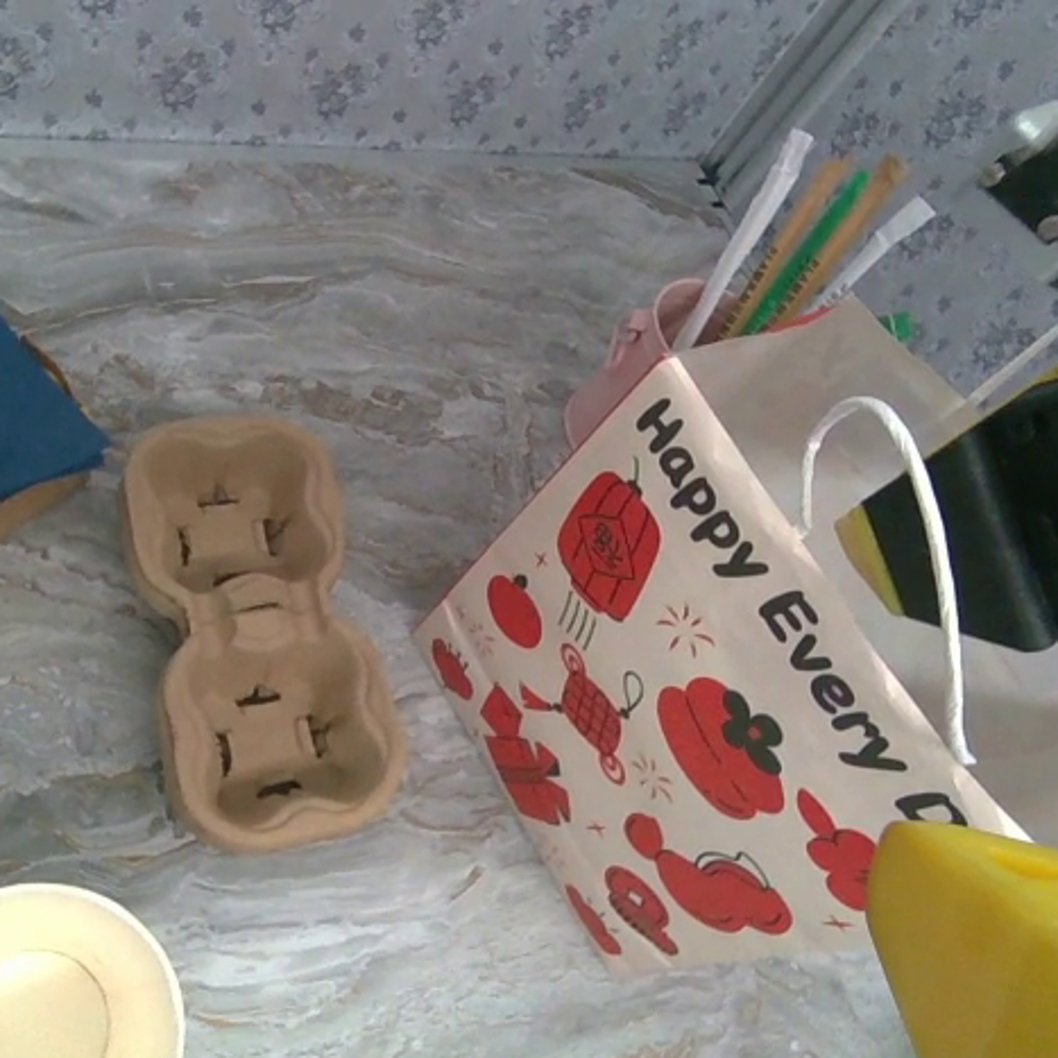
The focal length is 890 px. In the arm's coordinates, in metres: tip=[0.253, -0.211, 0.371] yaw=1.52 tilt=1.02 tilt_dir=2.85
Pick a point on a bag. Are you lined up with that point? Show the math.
Bag: pixel (692, 726)
Going straight down, the gripper lands at: (165, 994)
Error right in the image ≈ 0.176 m
Error up in the image ≈ 0.092 m
Image right, in the arm's axes = (cos(yaw), sin(yaw)) = (cos(1.52), sin(1.52)) = (0.051, 0.999)
Image up, in the arm's axes = (-sin(yaw), cos(yaw)) = (-0.999, 0.051)
Move = error right · image right + error up · image up = 0.176 · (0.051, 0.999) + 0.092 · (-0.999, 0.051) = (-0.083, 0.181) m
Target = tip + move = (0.253, -0.211) + (-0.083, 0.181) = (0.170, -0.030) m
Length of the move = √((-0.083)² + 0.181²) = 0.199 m
Lined up (within 0.02 m)? 0.199 ≥ 0.02, so no
